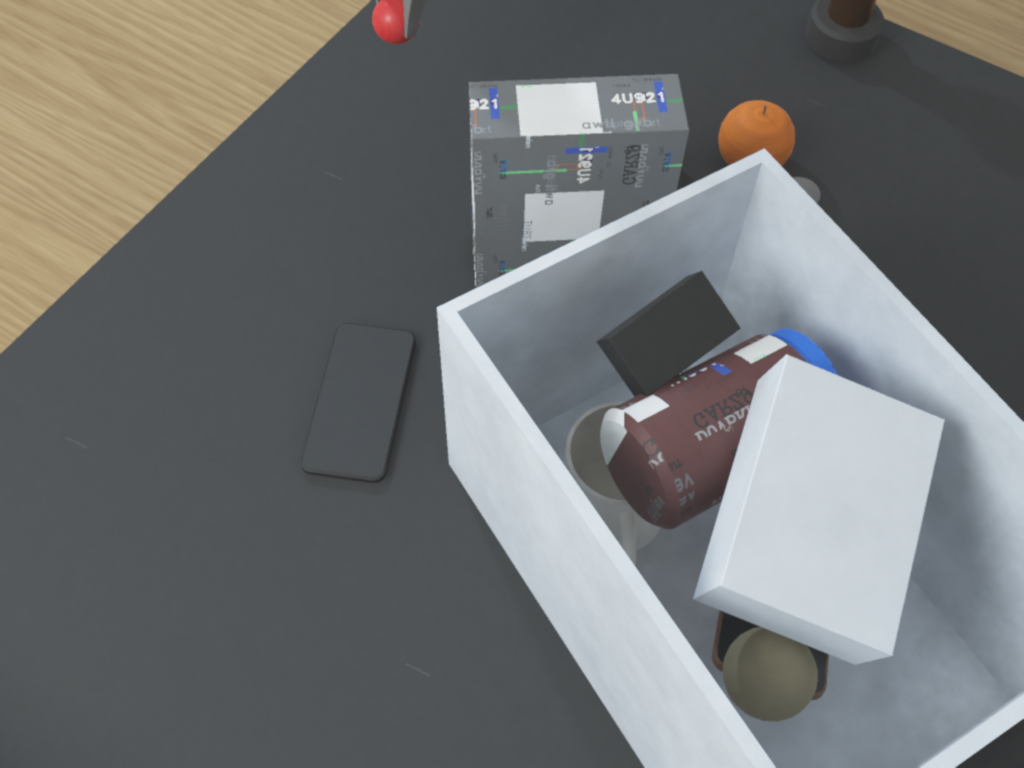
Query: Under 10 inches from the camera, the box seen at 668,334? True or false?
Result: False
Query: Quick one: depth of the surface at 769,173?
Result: Approx. 30.6 inches
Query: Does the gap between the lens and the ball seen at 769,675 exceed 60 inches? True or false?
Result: False
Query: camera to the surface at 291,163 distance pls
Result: Approx. 41.7 inches
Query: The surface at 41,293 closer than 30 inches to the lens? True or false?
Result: False
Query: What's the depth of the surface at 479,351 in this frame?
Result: Approx. 27.4 inches
